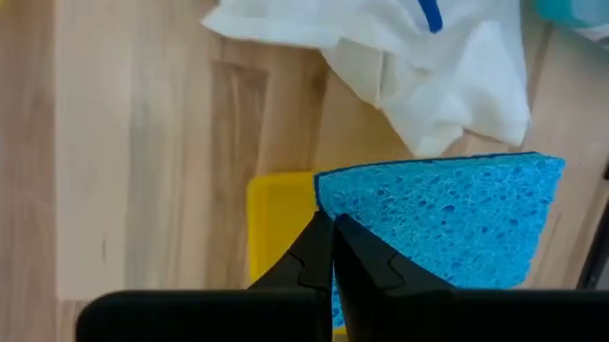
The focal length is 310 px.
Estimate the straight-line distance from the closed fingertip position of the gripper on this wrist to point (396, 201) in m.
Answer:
0.024

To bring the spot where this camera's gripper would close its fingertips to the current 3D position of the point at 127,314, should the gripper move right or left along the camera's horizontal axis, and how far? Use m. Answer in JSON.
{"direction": "left", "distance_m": 0.030}

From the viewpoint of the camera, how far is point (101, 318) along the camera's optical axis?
0.115ft

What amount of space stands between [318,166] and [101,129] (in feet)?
0.502

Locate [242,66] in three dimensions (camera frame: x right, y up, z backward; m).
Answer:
(-0.045, 0.075, -0.214)

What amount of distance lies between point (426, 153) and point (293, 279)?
0.170 m

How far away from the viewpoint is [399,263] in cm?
6.9

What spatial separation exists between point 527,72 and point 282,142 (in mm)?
222

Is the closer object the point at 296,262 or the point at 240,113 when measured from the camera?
the point at 296,262

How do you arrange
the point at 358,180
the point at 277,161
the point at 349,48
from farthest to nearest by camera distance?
the point at 277,161
the point at 349,48
the point at 358,180

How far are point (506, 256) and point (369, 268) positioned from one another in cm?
9.9

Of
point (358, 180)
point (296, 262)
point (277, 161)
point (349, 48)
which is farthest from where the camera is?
point (277, 161)

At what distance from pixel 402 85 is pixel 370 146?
0.201 feet

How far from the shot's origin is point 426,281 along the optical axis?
0.061m

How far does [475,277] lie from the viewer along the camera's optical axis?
0.133 m

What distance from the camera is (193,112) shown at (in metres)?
0.214

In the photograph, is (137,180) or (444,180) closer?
(444,180)

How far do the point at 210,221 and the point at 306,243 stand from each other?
172mm

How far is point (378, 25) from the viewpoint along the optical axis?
0.589ft

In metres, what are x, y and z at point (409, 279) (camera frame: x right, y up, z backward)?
(0.021, -0.021, -0.061)

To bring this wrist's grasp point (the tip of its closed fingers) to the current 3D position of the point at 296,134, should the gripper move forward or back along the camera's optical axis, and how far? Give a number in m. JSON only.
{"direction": "forward", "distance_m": 0.124}

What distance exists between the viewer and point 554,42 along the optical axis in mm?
263

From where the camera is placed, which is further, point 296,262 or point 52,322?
point 52,322

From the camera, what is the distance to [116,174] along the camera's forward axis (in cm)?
21.2

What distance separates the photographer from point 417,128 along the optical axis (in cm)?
19.1

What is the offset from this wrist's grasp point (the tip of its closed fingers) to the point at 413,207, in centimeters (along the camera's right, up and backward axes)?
(2.9, 0.7, -0.3)

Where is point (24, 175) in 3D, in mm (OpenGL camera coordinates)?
(-185, -1, -200)
